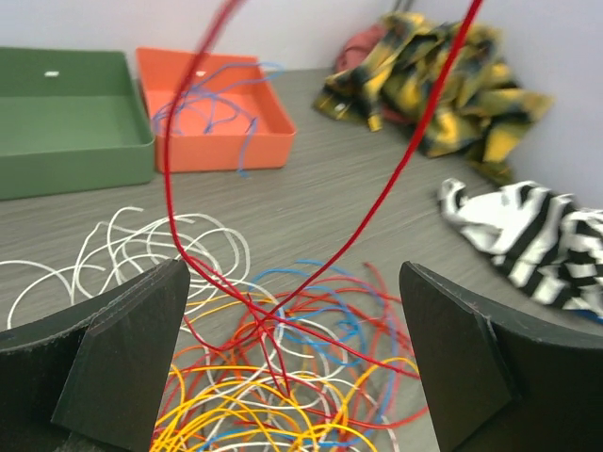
### Robot self-check: advance 40 cm in gripper direction; still short of the green tray at x=76, y=134?
nope

### Compute the distance along the gripper's forward axis from the finger tips to the orange tray at x=195, y=150.
27.9 cm

### is the gripper right of the green tray at x=76, y=134
yep

### Figure out whether the orange tray at x=195, y=150 lies left or right of the hand.
left

